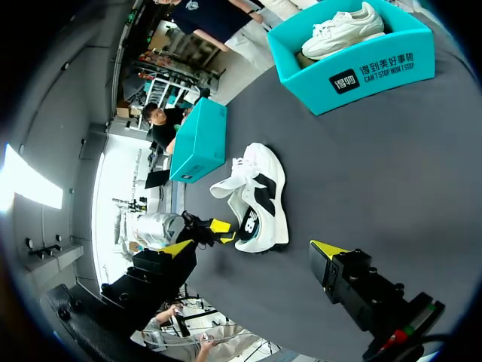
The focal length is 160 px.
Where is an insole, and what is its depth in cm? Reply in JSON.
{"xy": [250, 225], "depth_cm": 34.4}
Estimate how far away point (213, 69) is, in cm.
341.7
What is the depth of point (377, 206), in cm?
22.3
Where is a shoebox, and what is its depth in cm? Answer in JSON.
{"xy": [199, 148], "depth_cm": 55.6}
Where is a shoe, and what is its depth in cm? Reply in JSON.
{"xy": [254, 185], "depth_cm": 35.9}
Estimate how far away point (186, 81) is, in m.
2.575
